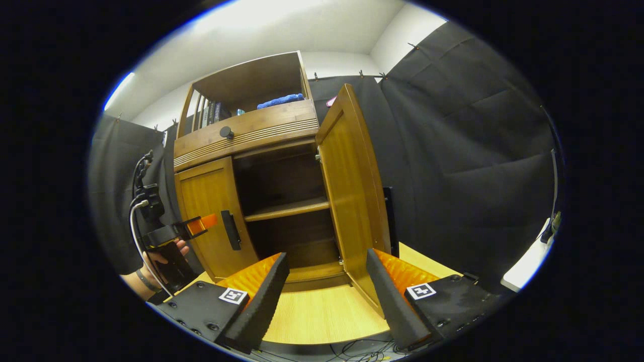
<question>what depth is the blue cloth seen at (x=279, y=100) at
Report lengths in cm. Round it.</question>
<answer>49cm</answer>
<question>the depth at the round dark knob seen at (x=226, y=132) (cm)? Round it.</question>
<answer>41cm</answer>
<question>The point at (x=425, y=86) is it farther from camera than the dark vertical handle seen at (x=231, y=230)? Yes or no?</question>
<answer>yes</answer>
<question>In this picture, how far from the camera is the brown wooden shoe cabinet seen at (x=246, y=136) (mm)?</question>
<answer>452mm</answer>
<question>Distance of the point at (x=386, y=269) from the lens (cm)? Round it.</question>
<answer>10cm</answer>
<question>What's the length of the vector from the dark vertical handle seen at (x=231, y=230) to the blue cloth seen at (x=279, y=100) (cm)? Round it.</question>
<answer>52cm</answer>
